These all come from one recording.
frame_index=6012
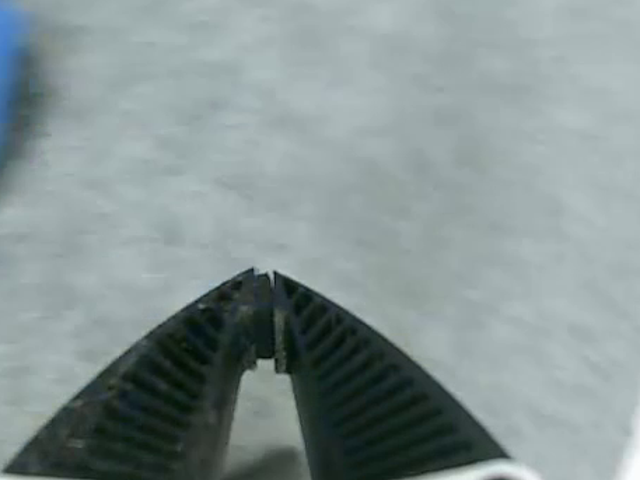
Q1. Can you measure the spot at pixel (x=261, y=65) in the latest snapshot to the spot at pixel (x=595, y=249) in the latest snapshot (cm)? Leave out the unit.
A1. 22.2

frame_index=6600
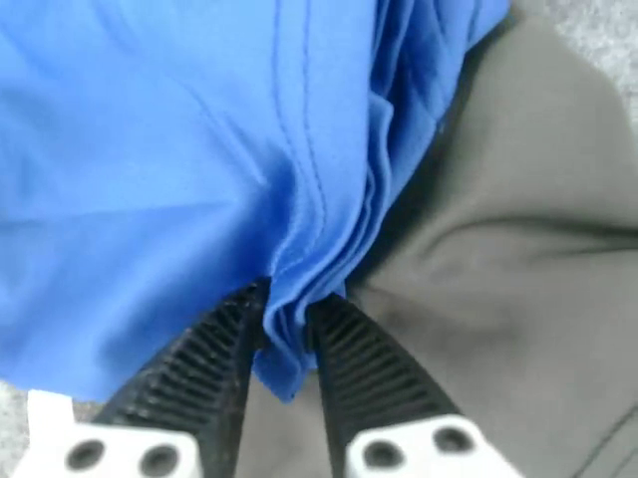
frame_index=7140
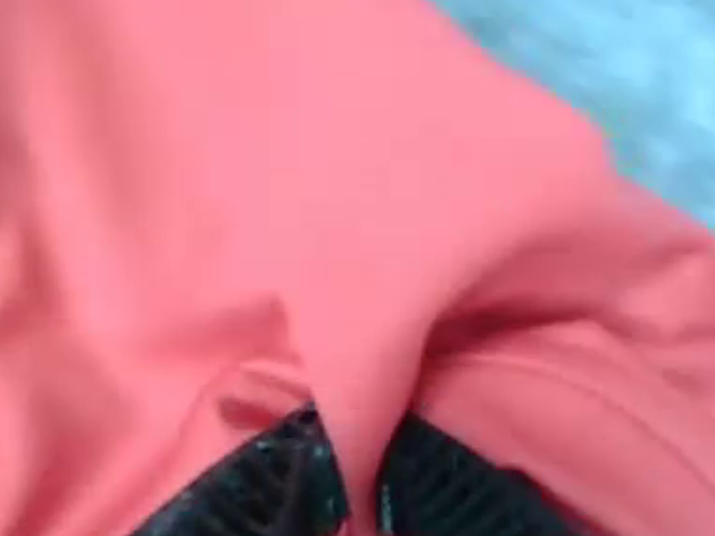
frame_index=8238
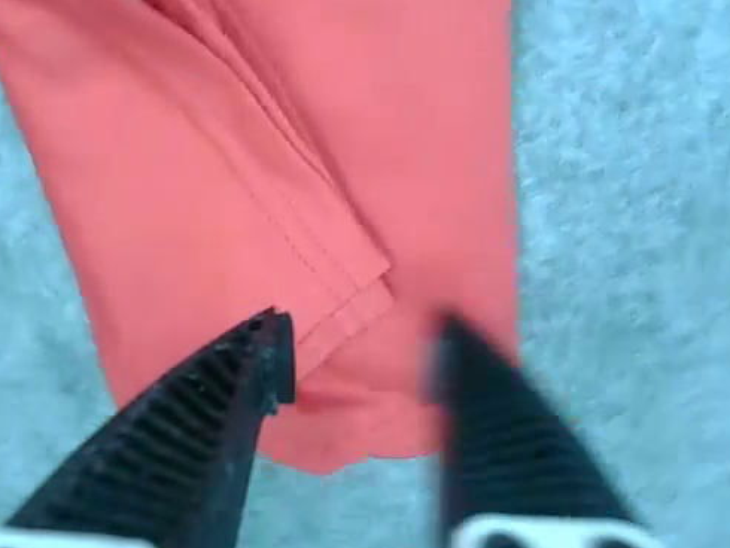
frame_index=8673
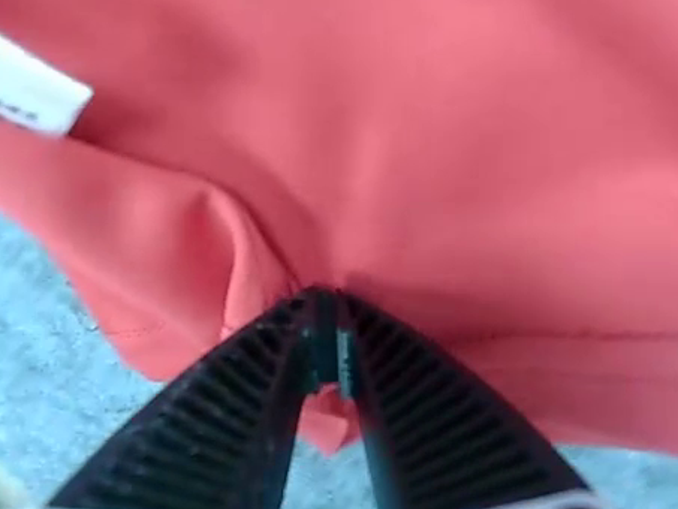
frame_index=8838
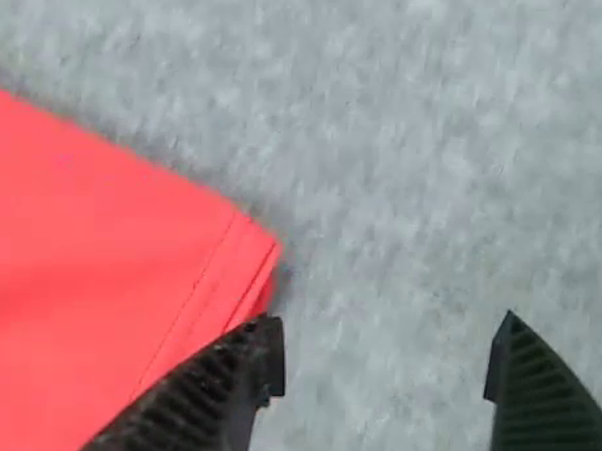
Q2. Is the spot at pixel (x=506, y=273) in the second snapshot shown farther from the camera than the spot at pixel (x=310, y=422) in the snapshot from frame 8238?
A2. no

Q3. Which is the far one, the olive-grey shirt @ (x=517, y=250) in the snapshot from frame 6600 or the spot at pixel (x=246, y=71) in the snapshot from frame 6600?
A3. olive-grey shirt @ (x=517, y=250) in the snapshot from frame 6600

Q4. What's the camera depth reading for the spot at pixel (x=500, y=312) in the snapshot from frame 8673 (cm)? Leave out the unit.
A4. 13.9

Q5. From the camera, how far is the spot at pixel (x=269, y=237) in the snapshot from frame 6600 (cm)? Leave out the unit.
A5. 12.8

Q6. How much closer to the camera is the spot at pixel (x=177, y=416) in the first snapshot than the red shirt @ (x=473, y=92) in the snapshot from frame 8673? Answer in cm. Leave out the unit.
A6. 2.3

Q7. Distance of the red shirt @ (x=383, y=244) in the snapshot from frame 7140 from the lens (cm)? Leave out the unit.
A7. 12.2

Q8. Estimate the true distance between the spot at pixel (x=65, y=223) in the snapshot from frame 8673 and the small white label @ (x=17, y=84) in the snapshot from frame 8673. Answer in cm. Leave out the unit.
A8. 2.8

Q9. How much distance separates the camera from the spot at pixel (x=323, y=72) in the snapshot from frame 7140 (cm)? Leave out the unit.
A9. 12.1

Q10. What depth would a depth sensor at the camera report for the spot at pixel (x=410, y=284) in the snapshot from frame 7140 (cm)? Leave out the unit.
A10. 12.3

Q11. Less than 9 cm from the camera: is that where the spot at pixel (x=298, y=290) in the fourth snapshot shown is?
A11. no

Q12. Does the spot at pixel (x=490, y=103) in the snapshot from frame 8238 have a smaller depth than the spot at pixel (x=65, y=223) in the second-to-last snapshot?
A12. no

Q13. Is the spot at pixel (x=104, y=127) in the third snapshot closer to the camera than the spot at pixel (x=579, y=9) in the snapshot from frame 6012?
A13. yes

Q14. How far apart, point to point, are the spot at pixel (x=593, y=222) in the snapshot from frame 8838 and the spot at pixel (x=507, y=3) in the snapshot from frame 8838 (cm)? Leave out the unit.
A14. 10.5

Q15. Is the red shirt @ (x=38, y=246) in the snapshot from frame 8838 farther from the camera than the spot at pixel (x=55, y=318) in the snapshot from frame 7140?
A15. yes

